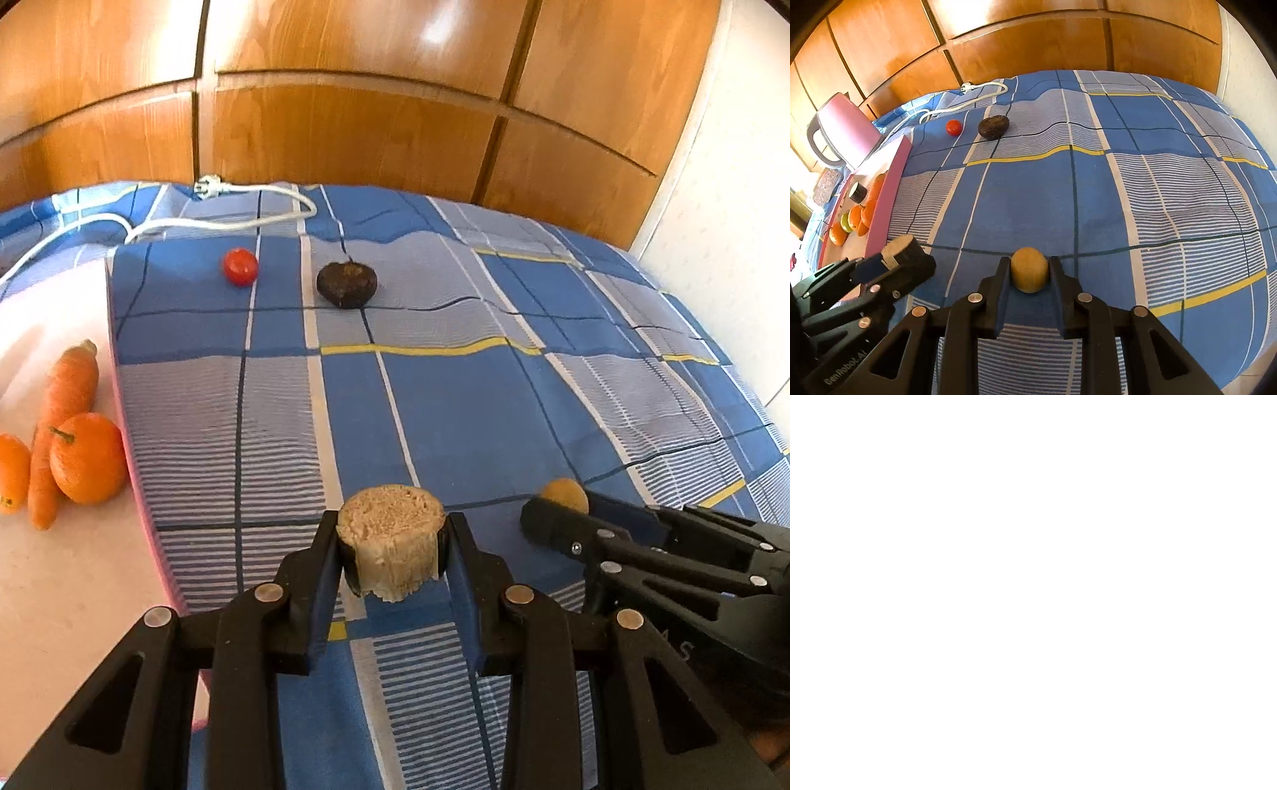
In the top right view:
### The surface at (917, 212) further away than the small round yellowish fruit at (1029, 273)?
yes

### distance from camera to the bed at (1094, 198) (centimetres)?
The bed at (1094, 198) sits about 14.5 cm away.

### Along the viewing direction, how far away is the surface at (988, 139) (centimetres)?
Estimated at 23.1 cm.

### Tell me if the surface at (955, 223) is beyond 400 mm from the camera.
no

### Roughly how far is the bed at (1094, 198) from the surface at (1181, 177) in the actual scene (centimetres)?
Estimated: 10.0 cm.

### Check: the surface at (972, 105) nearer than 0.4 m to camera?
yes

